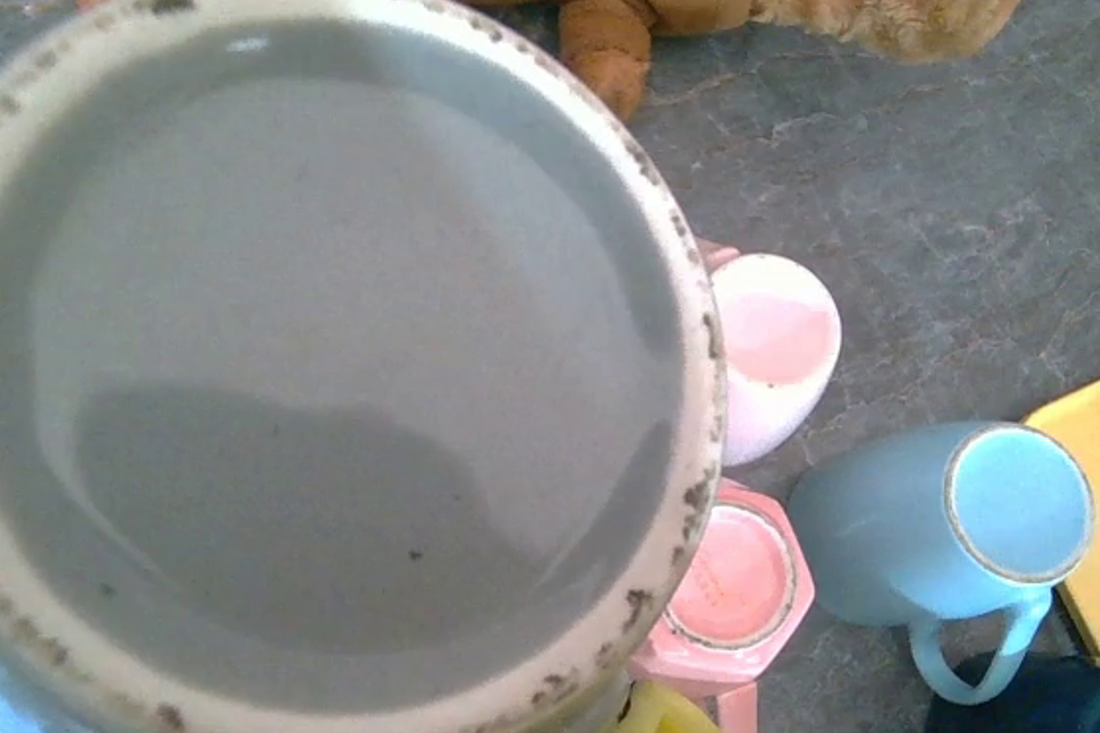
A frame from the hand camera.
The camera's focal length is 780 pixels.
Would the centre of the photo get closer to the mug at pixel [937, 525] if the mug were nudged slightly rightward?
no
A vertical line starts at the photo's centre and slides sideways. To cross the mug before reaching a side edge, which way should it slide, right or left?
right
